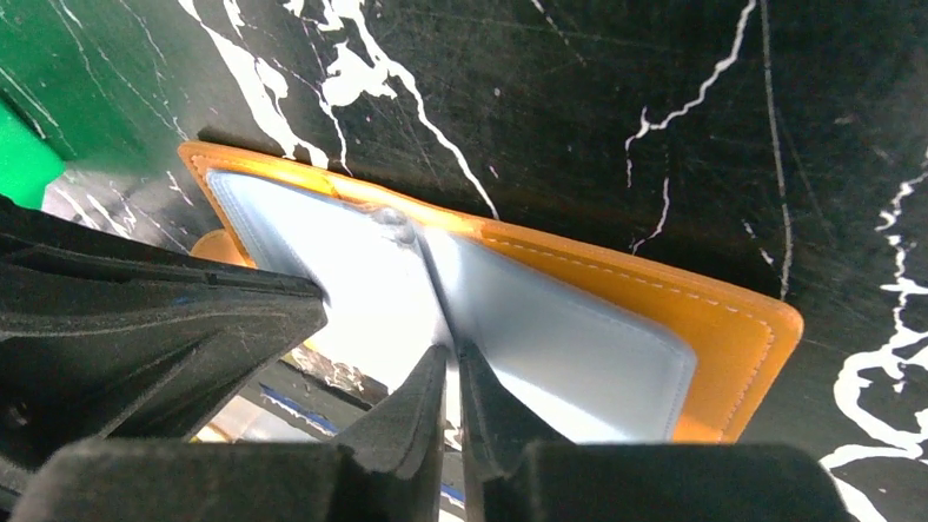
- range to the orange cover at column 738, row 326: 9 centimeters.
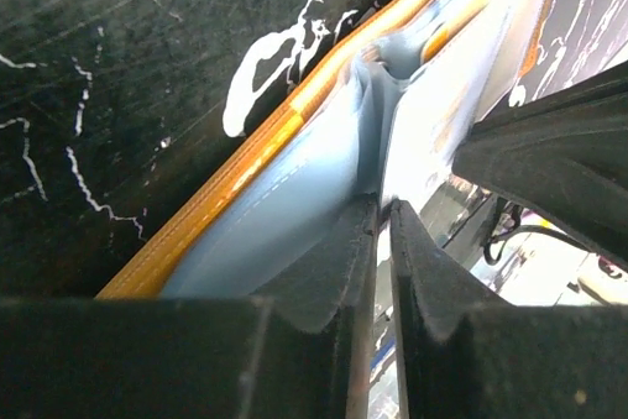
- range to the wallet at column 365, row 131: 12 centimeters.
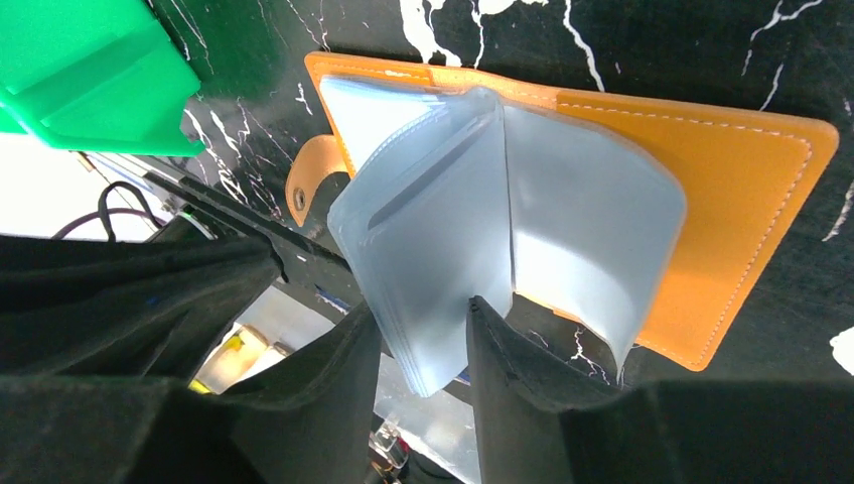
- range to the orange cover at column 745, row 158: 10 centimeters.
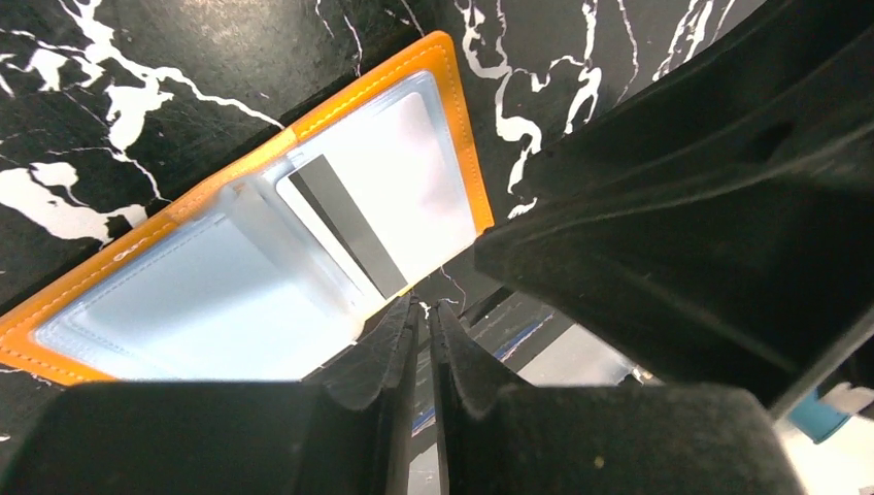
- range to the orange cover at column 429, row 56: 14 centimeters.
